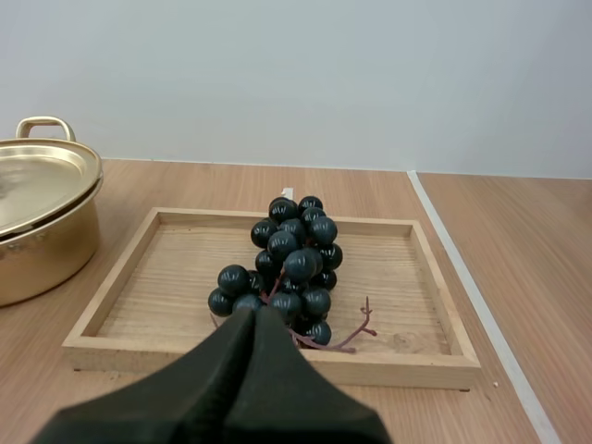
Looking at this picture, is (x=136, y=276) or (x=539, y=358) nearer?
(x=539, y=358)

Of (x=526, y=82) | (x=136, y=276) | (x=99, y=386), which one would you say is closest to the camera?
(x=99, y=386)

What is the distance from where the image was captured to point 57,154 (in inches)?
13.04

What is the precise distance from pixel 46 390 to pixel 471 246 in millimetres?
366

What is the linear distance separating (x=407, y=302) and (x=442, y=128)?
0.27m

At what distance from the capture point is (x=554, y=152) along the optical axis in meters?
0.47

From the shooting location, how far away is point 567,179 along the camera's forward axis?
1.595 feet

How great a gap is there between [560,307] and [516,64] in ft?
0.91

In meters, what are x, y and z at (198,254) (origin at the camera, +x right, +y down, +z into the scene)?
(-0.089, 0.026, 0.318)

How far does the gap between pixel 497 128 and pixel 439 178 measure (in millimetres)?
91

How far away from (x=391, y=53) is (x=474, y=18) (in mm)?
91

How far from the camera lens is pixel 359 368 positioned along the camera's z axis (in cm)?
22.2

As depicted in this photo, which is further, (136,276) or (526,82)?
(526,82)

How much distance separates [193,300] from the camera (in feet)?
0.90

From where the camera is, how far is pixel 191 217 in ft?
1.14

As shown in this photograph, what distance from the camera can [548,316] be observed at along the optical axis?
0.940 ft

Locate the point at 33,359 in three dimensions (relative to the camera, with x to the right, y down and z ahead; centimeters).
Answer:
(-17.8, 9.0, 23.9)

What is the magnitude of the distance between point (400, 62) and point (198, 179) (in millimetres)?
277

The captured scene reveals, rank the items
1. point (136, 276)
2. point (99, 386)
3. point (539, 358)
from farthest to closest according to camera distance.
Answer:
1. point (136, 276)
2. point (539, 358)
3. point (99, 386)

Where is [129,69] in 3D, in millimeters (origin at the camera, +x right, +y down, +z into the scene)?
(-197, -183, 416)

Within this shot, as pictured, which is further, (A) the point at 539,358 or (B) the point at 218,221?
(B) the point at 218,221

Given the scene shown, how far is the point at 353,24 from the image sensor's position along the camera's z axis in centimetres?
38.5

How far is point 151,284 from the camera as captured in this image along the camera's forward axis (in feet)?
0.94
